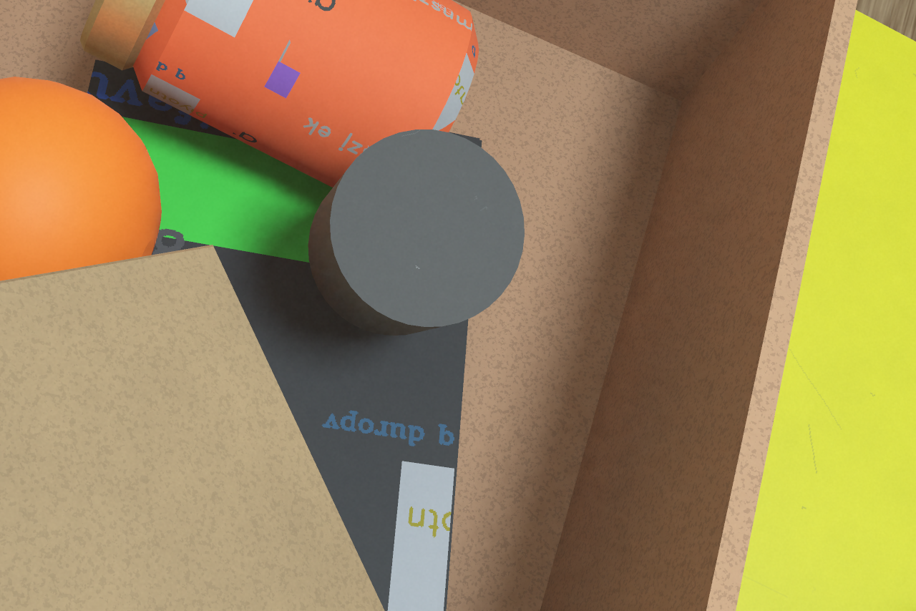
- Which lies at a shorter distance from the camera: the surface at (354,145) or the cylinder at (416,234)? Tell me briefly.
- The cylinder at (416,234).
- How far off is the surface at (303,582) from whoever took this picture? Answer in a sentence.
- I'd estimate 9.5 inches.
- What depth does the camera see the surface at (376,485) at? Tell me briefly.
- Roughly 12.7 inches.
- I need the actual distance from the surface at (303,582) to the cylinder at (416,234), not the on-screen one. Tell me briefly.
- 3.3 inches
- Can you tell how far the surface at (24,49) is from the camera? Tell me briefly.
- Maybe 14.2 inches.
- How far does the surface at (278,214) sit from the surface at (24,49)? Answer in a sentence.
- They're about 3.9 inches apart.
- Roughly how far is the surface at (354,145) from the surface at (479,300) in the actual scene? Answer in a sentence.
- It comes to 2.6 inches.
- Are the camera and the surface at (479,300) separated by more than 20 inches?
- nope
